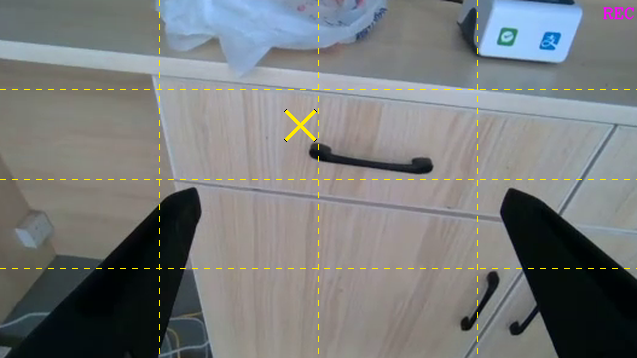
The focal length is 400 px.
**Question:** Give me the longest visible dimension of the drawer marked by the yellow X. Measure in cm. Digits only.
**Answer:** 42.7

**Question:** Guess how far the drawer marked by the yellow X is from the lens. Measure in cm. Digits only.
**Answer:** 39.2

